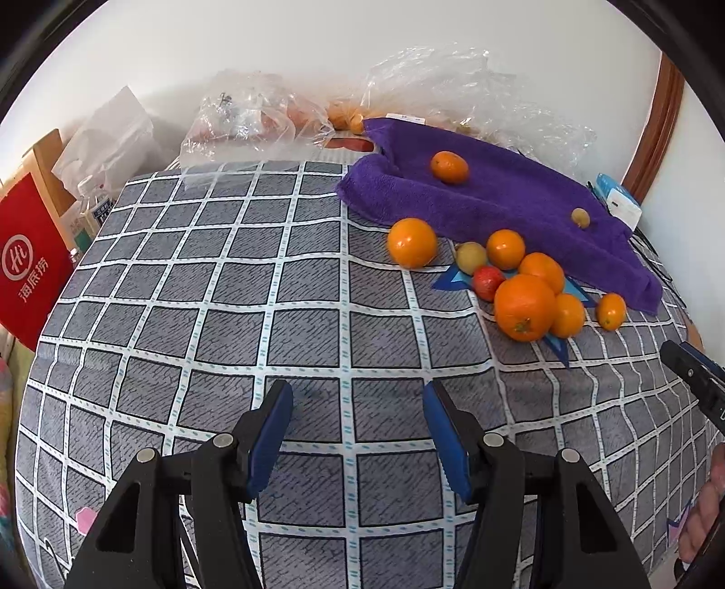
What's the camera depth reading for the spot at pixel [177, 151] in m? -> The depth is 0.391 m.
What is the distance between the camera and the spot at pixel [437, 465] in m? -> I'd say 0.109 m.
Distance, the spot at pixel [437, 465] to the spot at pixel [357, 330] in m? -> Roughly 0.080 m.
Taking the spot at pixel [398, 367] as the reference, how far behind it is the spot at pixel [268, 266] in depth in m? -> Around 0.035 m, I think.
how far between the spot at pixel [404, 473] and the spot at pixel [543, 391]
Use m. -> Somewhere around 0.095 m.
